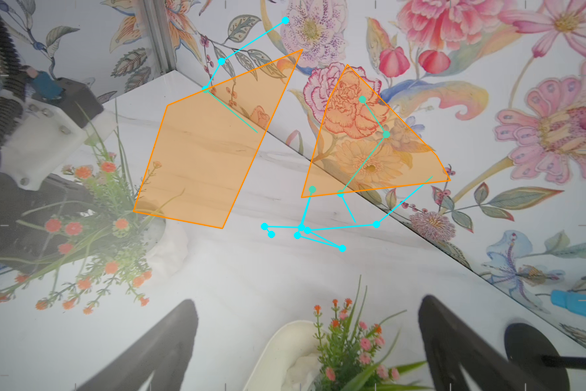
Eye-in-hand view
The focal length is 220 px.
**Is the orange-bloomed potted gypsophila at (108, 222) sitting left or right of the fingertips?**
Left

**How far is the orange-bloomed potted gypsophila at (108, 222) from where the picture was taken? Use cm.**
21 centimeters

